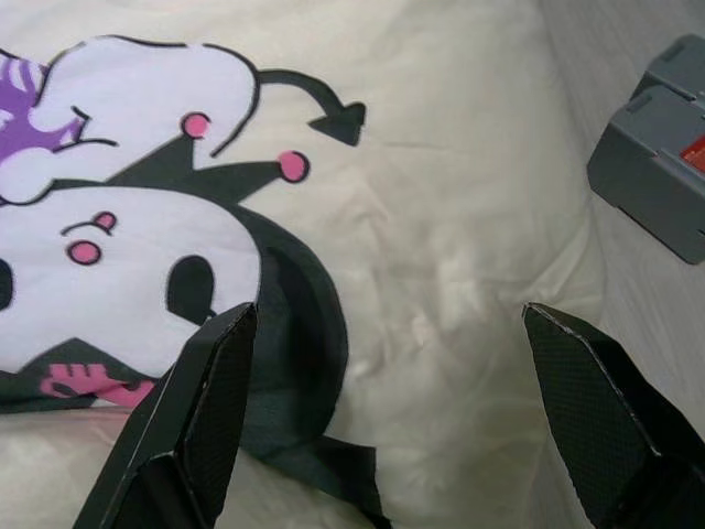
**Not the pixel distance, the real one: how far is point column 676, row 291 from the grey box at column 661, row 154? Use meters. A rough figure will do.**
0.17 meters

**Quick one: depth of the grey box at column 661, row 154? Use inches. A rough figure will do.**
20 inches

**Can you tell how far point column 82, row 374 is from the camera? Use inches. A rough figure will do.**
5 inches

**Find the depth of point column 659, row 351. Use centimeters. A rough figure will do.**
51 centimeters

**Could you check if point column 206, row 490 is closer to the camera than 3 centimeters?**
no

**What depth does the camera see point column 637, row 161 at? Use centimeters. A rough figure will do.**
53 centimeters

